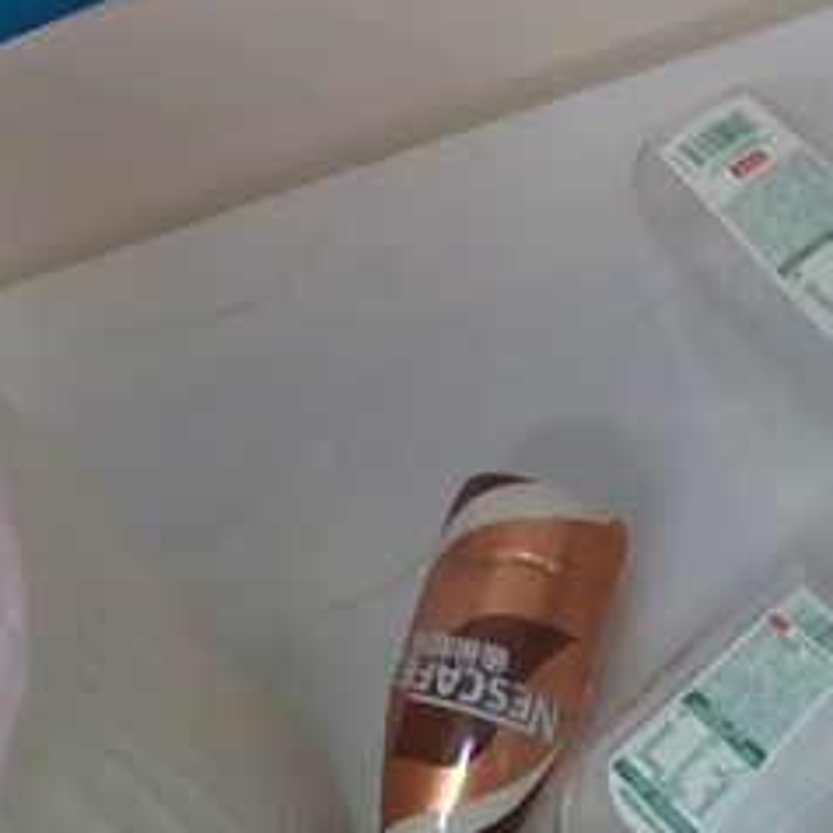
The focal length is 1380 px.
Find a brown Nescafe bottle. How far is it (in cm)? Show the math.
Pixel: (505, 642)
Edge pixels: (387, 737), (541, 785)
Apparent size = √((541 - 387)² + (785 - 737)²) = 161 px
True size ≈ 4.6 cm
Distance from the camera = focal length · true size / apparent size = 1380 · 4.6 / 161 = 39.4 cm
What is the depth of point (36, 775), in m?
0.275
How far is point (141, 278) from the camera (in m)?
0.668
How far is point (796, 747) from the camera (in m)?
0.345
